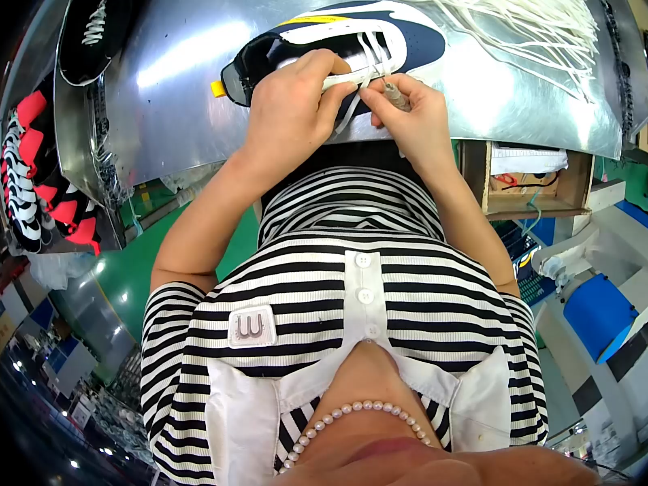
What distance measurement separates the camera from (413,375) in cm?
14.7

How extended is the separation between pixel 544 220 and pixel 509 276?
0.531 m

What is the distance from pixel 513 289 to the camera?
25.4 centimetres

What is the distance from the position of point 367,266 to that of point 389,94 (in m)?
0.162

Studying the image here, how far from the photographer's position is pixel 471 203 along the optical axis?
0.230m

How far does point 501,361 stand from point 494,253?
6.17 inches

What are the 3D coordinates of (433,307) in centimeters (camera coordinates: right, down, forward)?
(8.0, 4.9, 16.8)

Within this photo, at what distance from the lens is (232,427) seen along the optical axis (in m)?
0.126

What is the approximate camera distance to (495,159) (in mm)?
360

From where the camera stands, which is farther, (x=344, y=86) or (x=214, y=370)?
(x=344, y=86)

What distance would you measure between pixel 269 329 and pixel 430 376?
0.386 ft

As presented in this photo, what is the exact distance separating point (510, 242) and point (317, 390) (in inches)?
46.88

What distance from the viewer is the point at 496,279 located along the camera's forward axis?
0.831 feet

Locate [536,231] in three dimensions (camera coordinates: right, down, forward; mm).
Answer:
(673, -31, 580)

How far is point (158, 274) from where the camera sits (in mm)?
270

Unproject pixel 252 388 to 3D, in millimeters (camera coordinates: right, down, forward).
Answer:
(-47, 94, 138)

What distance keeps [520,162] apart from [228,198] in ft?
1.607

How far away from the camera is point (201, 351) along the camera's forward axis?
0.168 m

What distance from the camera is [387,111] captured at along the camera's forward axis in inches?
8.08
